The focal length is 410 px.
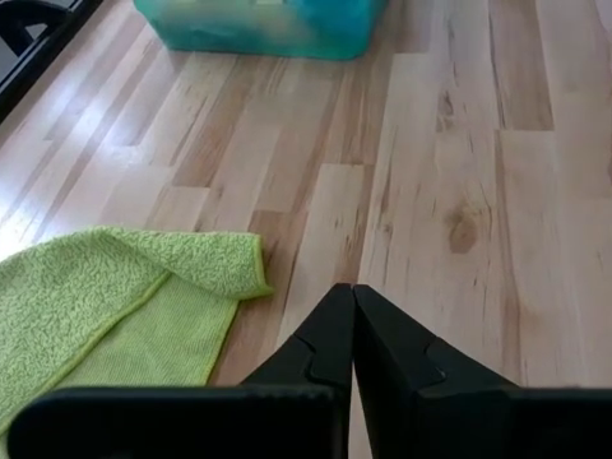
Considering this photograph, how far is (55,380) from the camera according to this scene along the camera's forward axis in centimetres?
26.9

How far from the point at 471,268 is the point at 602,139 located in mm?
151

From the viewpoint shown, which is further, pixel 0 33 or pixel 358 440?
pixel 0 33

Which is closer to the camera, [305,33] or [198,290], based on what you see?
[198,290]

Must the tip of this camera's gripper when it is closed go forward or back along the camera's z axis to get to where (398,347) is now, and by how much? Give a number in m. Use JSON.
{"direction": "back", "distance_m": 0.039}

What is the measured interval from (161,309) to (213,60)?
0.287m

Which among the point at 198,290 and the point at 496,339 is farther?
the point at 198,290

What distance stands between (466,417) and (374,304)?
0.045 metres

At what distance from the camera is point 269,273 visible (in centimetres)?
28.7

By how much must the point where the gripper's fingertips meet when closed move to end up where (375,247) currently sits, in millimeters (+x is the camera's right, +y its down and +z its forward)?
(34, -7, 173)

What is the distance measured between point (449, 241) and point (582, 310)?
86mm

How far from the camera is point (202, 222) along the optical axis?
0.323 meters

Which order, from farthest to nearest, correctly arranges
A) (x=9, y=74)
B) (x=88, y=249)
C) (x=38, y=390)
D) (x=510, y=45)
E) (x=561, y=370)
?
(x=9, y=74) > (x=510, y=45) > (x=88, y=249) > (x=38, y=390) > (x=561, y=370)

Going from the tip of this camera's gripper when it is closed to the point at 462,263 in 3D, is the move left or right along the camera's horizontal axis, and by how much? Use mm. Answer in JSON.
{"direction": "right", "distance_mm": 87}

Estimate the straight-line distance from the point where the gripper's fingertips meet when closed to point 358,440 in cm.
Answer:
14.4

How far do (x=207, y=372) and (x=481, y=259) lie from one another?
187 millimetres

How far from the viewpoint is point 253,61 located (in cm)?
43.3

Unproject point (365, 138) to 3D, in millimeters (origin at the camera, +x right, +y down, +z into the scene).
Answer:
(49, -75, 341)

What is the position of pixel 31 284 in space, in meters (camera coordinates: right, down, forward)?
(-0.207, 0.042, 0.315)

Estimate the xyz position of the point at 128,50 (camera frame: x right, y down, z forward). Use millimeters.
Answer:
(-209, -210, 492)

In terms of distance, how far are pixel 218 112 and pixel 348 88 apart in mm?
125

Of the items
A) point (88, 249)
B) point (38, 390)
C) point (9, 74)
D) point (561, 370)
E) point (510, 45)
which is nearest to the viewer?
point (561, 370)

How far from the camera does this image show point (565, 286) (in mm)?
242

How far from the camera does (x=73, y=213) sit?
0.355m

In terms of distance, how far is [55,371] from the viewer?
0.272 meters

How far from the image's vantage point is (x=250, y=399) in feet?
0.111

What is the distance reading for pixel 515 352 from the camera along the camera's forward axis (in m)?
0.227
